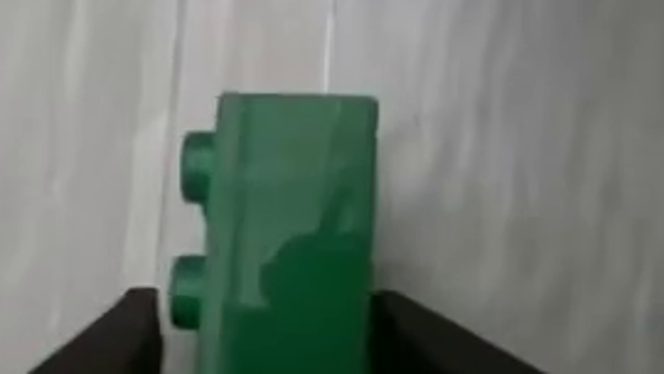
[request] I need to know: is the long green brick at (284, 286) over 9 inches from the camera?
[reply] nope
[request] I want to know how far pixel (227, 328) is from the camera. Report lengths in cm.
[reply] 9 centimetres or so.
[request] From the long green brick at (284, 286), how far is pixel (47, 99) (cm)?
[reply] They're about 6 centimetres apart.
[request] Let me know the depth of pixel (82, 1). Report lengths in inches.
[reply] Roughly 5 inches.
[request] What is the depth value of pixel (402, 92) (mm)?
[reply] Roughly 130 millimetres from the viewpoint.
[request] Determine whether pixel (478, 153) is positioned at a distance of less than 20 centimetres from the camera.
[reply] yep
